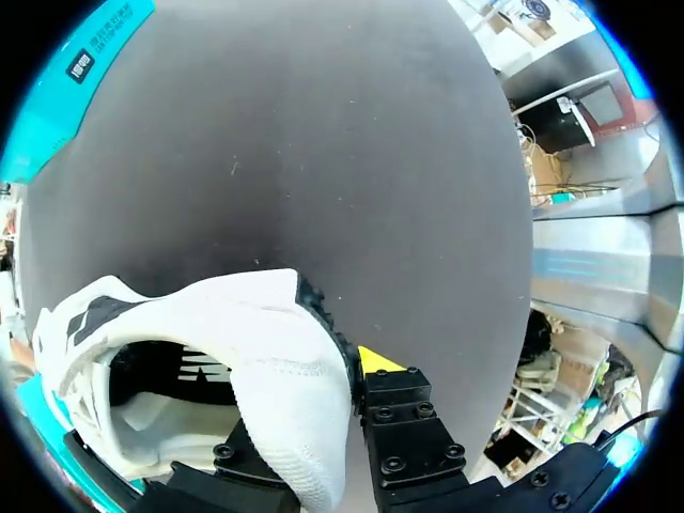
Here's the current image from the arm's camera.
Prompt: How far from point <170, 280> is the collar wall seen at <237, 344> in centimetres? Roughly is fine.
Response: Approx. 14 cm.

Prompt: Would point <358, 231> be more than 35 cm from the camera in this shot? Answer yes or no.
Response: No.

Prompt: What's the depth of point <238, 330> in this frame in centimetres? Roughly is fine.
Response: Approx. 7 cm.

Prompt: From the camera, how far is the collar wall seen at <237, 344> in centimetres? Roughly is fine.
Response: Approx. 7 cm.

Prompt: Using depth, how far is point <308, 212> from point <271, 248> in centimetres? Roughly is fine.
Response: Approx. 4 cm.

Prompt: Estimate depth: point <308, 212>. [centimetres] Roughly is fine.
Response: Approx. 17 cm.

